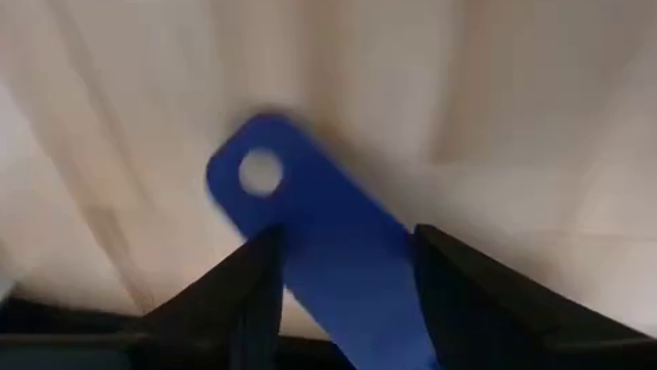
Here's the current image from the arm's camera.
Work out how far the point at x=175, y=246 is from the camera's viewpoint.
Approximately 148 millimeters
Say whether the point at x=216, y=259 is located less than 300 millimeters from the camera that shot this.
Yes
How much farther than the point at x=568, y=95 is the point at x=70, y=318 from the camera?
Approximately 104 millimeters
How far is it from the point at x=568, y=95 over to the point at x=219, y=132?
Approximately 79 millimeters
